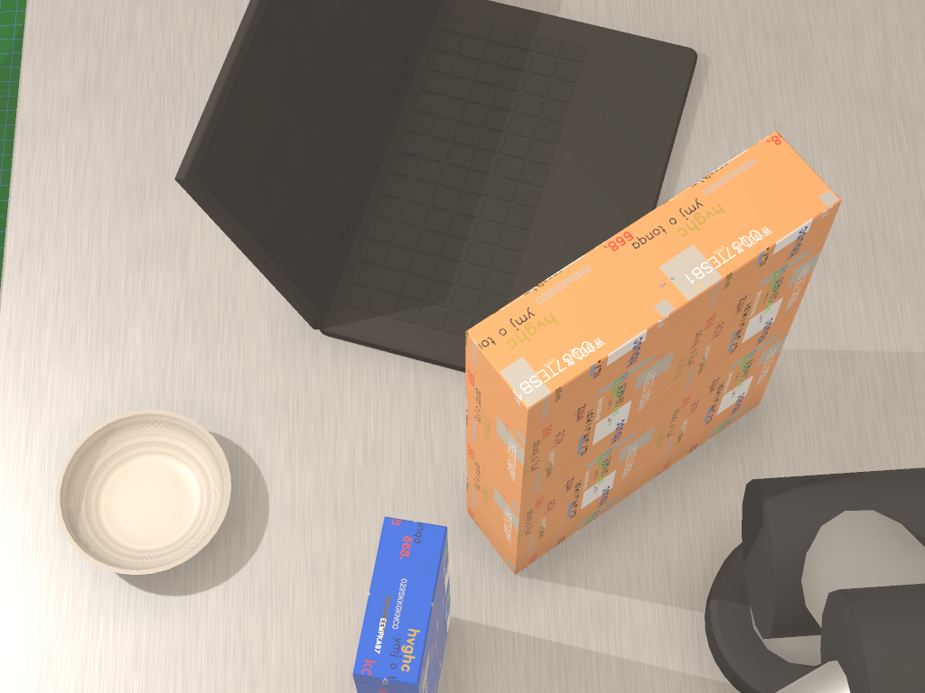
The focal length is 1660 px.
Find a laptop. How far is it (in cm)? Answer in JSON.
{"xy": [428, 157], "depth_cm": 123.0}
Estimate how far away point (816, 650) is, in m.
1.013
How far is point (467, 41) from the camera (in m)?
1.274
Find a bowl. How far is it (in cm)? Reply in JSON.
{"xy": [143, 492], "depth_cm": 113.0}
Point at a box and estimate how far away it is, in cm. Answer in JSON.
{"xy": [638, 349], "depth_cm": 88.4}
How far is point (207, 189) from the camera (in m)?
1.047
